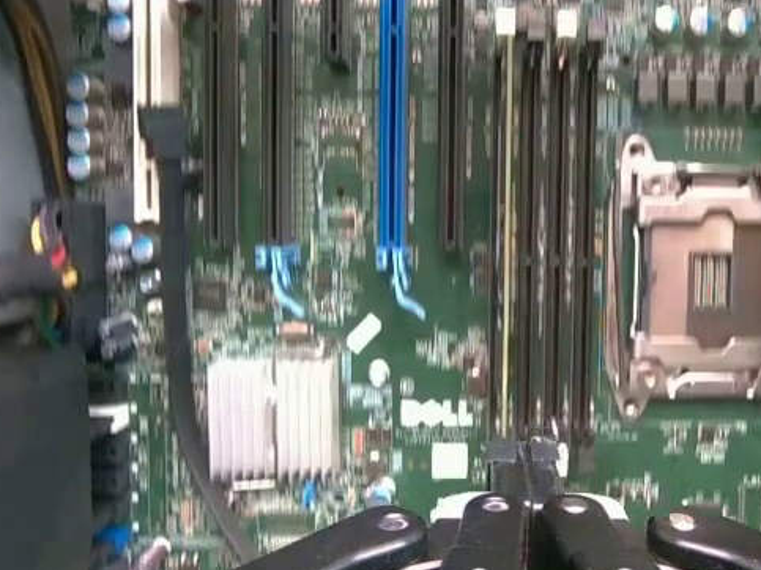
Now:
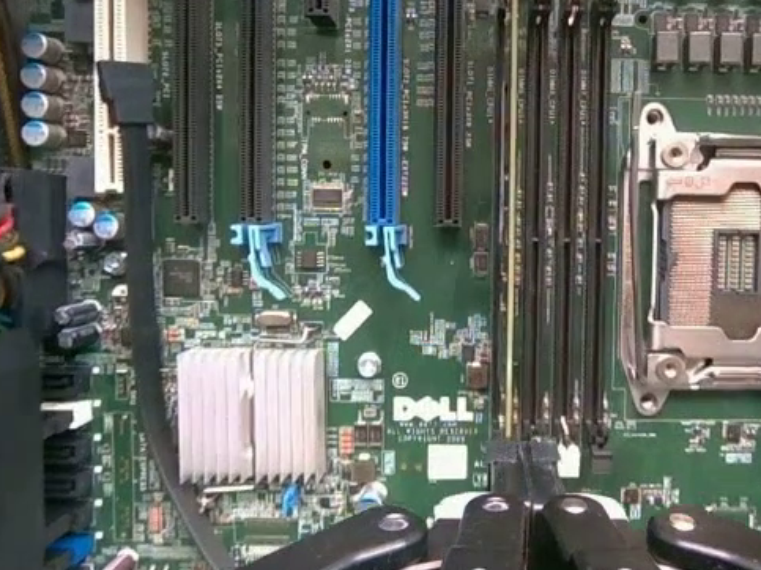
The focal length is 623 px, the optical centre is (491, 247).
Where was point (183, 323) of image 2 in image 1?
[211, 336]
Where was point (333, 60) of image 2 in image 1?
[346, 98]
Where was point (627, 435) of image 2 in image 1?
[612, 436]
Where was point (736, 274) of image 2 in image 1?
[710, 292]
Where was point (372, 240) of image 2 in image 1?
[382, 261]
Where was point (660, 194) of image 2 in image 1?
[641, 220]
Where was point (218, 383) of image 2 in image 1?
[244, 390]
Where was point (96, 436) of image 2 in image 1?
[133, 438]
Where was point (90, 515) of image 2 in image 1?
[128, 509]
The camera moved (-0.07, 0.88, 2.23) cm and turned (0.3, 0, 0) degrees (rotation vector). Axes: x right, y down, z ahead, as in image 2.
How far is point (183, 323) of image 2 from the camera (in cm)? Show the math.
In image 1: (211, 336)
Lens distortion: small
With the camera's turn undone = (211, 336) rotated by (-0.3, 0, 0) degrees = (211, 339)
Disparity in x = 211 − 183 = 28 px
Pixels from centre = 211 − 491 = -280 px
Depth = (focal length × move right − pixels from centre × move ahead) ÷ disparity = (623 × (-0.07) − (-280) × 2.23) ÷ 28 = (-43.61 − (-624.4)) ÷ 28 = 580.79 ÷ 28 = 20.7 cm
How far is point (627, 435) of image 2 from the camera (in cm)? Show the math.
In image 1: (612, 436)
Lens distortion: small
With the camera's turn undone = (612, 436) rotated by (-0.3, 0, 0) degrees = (612, 440)
Disparity in x = 612 − 627 = -15 px
Pixels from centre = 612 − 491 = 121 px
Depth = (focal length × move right − pixels from centre × move ahead) ÷ disparity = (623 × (-0.07) − 121 × 2.23) ÷ (-15) = (-43.61 − 269.83) ÷ (-15) = -313.44 ÷ (-15) = 20.9 cm
